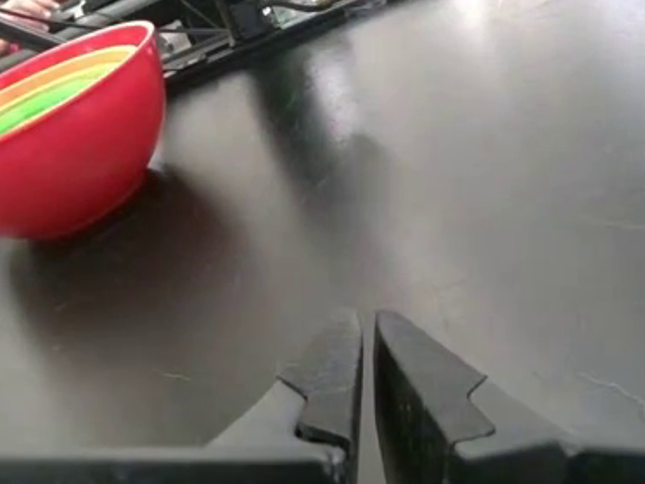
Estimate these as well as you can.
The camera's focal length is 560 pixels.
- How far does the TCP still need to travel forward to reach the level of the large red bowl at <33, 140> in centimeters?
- 27.5 cm.
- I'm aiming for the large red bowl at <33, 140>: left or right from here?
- Left.
